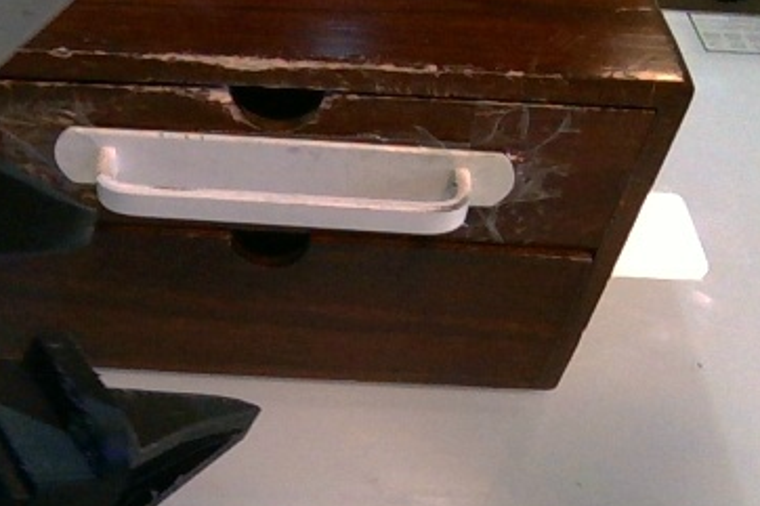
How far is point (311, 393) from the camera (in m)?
0.493
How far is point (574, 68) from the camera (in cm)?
34.9
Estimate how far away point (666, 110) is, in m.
0.356
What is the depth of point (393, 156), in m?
0.372
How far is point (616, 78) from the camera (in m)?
0.360
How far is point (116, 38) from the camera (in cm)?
35.0
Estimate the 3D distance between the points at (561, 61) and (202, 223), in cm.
18.2
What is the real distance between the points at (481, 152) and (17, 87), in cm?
20.9
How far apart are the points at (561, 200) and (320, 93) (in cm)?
12.7
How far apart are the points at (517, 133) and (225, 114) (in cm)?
13.0
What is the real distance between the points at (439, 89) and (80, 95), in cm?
15.8
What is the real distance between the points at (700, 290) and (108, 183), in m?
0.458
